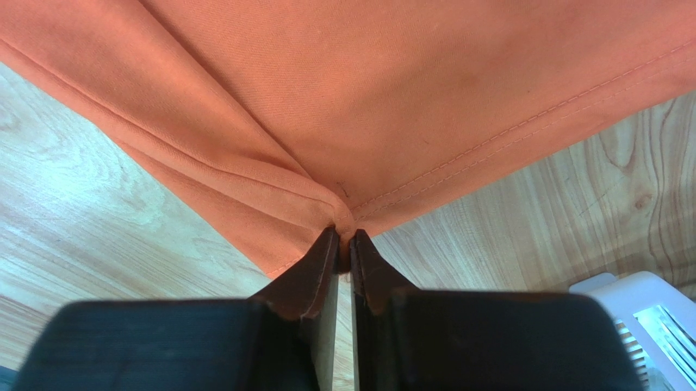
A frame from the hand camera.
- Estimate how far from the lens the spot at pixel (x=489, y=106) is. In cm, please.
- Around 13.7 cm
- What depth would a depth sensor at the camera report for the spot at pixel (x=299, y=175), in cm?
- Around 14.6 cm
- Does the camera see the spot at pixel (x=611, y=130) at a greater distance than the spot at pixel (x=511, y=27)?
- Yep
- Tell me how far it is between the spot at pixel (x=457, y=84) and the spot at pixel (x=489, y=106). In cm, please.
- Around 1.8 cm
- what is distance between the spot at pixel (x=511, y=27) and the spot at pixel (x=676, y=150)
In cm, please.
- Around 10.7 cm
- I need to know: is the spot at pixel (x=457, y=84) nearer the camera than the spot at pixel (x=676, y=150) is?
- Yep
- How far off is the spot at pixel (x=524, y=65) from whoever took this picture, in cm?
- Around 12.8 cm
